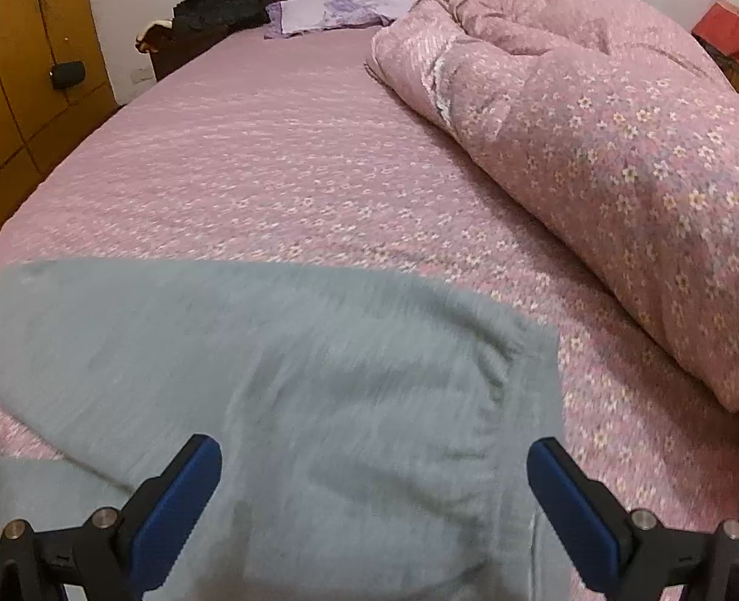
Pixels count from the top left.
<question>How much is the distance from point (238, 432) to point (559, 464), in inches? Just the number.</question>
<answer>6.8</answer>
<question>Which one's nearer, point (202, 458) or point (603, 353)?</question>
<answer>point (202, 458)</answer>
<question>I'd like the distance from the camera to point (559, 464). Give it in inches. Just the number.</question>
<answer>3.2</answer>
<question>What's the depth to point (321, 571), in inches? Just the number.</question>
<answer>5.6</answer>
<question>In this picture, how far from the camera is point (348, 393), in inches? Just the number.</question>
<answer>8.3</answer>
<question>In this picture, how far from the camera is point (594, 113), in inches? Just the number.</question>
<answer>7.5</answer>
